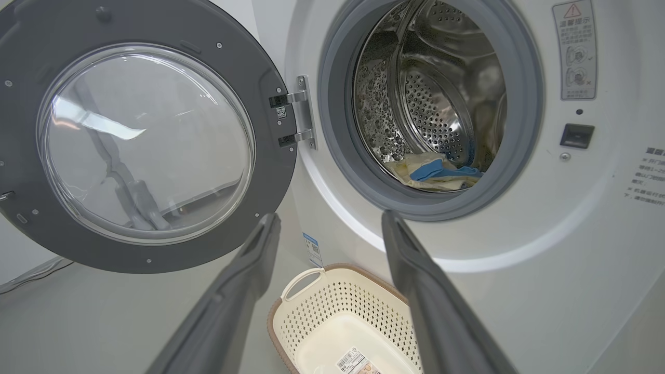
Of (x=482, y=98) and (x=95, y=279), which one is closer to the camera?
(x=482, y=98)

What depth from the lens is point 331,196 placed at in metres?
0.542

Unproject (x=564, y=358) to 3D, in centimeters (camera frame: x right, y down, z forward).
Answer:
(29.1, 21.9, 30.2)

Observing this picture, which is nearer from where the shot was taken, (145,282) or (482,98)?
(482,98)

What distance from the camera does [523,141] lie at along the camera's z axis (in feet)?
0.844

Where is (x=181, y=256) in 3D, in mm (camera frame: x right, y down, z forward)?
(-272, 134, 464)

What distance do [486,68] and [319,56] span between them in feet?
1.265

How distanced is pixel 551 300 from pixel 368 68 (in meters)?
0.544

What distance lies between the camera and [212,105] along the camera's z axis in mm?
389

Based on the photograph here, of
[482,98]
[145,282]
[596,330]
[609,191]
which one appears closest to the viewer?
[609,191]

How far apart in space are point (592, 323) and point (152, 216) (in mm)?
585

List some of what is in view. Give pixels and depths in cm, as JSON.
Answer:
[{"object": "washing machine", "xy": [582, 250], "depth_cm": 24.4}, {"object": "cream basket", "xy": [312, 317], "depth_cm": 56.9}]

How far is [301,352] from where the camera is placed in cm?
54.0

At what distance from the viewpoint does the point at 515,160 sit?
271 millimetres

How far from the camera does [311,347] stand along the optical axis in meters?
0.550

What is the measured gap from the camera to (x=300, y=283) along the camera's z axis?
1.872 feet

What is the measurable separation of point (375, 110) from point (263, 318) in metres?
0.584

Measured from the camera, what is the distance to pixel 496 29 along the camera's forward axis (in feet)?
0.764
